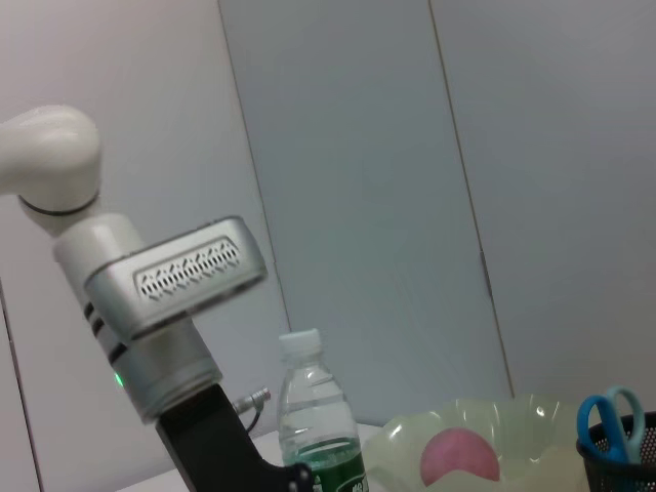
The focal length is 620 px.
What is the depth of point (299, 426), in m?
0.47
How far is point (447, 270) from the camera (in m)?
0.70
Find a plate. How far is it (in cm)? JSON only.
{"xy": [533, 429], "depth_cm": 61.1}
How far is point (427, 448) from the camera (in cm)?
55.2
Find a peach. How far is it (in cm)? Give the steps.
Position in the image: (460, 457)
Edge pixels: (420, 458), (495, 453)
Apparent size = sqrt((495 - 420)^2 + (458 - 453)^2) = 75 px
Physical size ≈ 6.4 cm
Distance = focal length * physical size / apparent size = 620 * 6.4 / 75 = 52.9 cm
